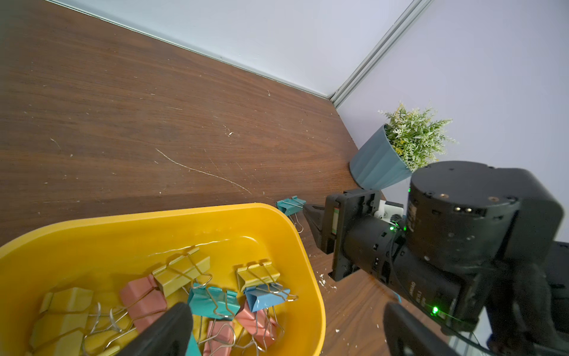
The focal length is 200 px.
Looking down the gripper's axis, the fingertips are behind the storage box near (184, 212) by 9.8 centimeters.
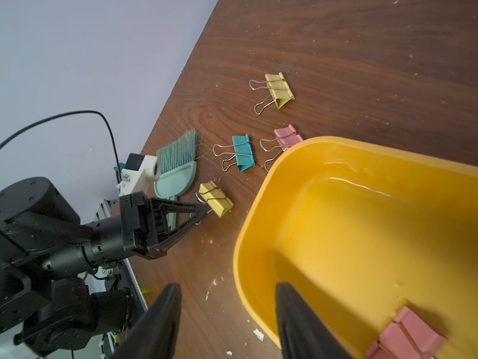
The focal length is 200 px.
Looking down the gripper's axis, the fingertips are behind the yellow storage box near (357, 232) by 9.7 centimeters.
